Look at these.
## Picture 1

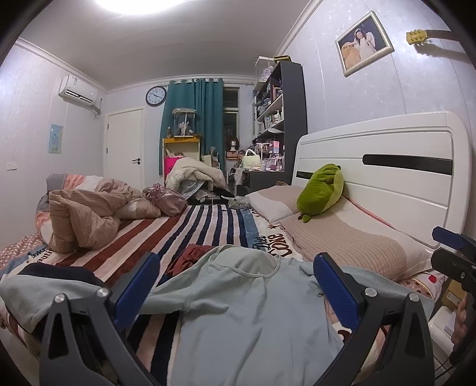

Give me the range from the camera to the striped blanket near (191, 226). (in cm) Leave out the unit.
103.2

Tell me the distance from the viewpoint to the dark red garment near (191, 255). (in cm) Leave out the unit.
55.6

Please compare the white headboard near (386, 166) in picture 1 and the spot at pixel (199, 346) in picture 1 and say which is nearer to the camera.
spot at pixel (199, 346) in picture 1

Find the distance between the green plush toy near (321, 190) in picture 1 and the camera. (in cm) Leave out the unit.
81.1

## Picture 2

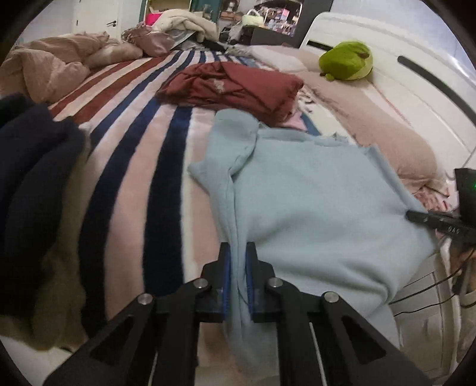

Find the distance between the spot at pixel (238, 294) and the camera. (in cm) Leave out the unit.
10.8

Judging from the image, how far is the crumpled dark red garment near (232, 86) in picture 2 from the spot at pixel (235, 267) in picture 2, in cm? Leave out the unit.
30.7

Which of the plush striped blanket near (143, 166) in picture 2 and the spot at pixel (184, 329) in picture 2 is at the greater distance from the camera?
plush striped blanket near (143, 166) in picture 2

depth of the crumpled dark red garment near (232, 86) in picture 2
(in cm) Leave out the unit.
28.9

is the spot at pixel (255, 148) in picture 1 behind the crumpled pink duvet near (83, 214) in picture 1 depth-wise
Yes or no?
Yes.

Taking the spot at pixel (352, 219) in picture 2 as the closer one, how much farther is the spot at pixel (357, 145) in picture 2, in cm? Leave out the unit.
18.8

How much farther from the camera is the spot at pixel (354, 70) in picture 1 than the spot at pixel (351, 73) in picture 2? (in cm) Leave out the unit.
29.8

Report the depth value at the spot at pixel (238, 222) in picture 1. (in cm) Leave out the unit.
110.2

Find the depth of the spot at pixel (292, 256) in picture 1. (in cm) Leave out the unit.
66.2

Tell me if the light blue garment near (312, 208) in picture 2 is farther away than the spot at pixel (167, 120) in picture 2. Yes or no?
No.

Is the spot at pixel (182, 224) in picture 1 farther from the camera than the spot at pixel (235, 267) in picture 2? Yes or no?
Yes.

